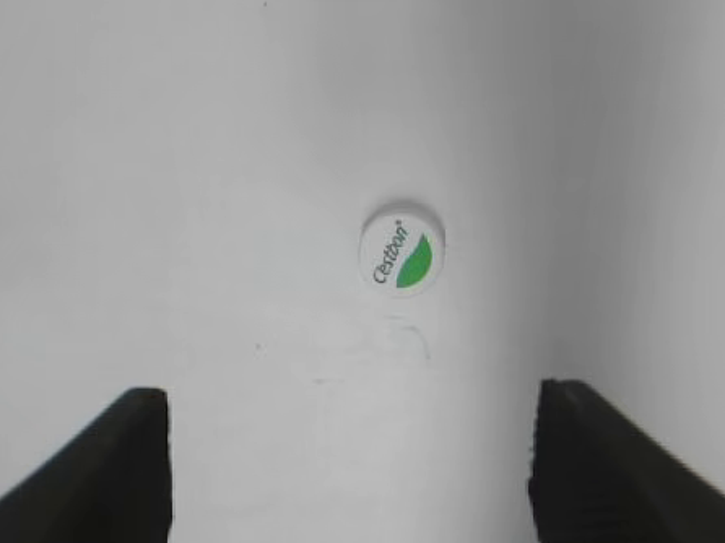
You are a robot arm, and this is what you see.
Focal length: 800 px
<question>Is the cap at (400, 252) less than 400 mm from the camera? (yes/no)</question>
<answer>yes</answer>
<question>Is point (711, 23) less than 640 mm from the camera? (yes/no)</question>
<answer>yes</answer>
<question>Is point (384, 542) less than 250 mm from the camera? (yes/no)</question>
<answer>no</answer>
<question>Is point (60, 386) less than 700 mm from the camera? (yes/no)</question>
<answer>yes</answer>
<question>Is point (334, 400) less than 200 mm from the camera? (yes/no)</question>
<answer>no</answer>
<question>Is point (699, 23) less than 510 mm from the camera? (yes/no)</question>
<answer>yes</answer>
